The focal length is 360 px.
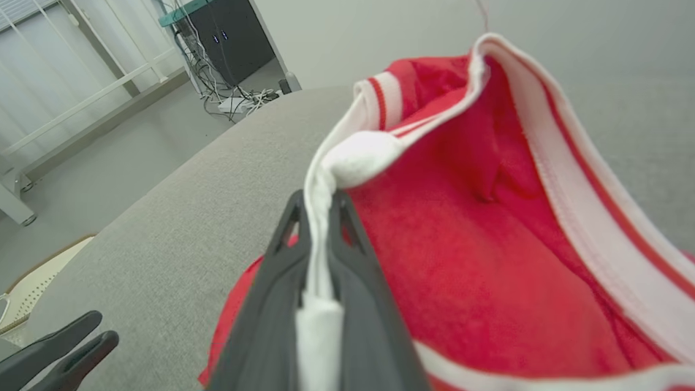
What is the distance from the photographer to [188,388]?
0.210 m

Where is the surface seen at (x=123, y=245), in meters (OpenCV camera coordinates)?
(-0.241, 0.055, 0.372)

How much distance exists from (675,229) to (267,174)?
0.319 m

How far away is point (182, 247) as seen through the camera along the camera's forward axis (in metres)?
0.324

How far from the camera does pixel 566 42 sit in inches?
21.64

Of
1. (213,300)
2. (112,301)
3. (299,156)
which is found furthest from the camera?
(299,156)

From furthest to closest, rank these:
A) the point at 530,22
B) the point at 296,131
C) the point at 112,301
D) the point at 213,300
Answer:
the point at 530,22 → the point at 296,131 → the point at 112,301 → the point at 213,300

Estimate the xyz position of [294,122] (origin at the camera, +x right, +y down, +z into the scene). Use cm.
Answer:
(-7.1, -9.9, 47.7)

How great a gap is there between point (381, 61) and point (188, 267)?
2.176 feet

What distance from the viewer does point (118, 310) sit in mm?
288

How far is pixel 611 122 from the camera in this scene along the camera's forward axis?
0.886 feet

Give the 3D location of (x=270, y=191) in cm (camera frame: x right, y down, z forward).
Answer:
(-7.6, -0.4, 34.7)

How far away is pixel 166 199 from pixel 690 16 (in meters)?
0.682

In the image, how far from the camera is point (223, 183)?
0.398 meters

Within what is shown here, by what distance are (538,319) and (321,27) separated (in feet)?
2.835

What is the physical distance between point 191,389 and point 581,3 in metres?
0.643

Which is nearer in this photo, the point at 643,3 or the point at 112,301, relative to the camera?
the point at 112,301

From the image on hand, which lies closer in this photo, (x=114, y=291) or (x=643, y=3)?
(x=114, y=291)

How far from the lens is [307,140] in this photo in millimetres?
414

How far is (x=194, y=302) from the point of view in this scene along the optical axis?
262mm

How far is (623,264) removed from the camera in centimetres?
14.7

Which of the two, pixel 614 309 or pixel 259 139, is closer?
pixel 614 309

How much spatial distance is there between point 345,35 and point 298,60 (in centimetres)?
21.9
